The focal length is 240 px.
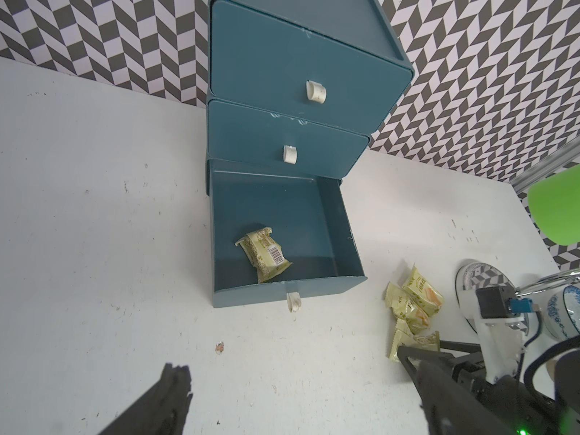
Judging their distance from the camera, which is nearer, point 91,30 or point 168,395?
point 168,395

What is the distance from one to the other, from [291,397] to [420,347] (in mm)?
195

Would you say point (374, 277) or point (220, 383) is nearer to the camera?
point (220, 383)

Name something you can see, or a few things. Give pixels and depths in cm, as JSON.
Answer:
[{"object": "bottom drawer", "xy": [340, 233], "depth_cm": 36.6}, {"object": "dark teal chest", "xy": [299, 64], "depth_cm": 22.6}]

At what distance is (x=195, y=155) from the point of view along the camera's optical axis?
401 millimetres

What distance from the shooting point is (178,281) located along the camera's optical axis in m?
0.297

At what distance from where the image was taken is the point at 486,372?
9.99 inches

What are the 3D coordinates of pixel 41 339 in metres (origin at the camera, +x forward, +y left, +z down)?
(0.231, 0.244, 0.112)

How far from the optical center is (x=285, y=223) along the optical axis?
1.275 feet

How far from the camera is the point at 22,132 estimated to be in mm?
327

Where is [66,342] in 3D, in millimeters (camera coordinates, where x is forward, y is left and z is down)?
(235, 223, 117)

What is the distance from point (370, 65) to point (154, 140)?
32.8cm

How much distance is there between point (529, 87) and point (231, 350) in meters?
0.704

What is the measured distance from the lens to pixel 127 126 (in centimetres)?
38.5

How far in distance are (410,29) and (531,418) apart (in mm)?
489

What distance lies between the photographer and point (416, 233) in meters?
0.489

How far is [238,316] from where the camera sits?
0.300 metres
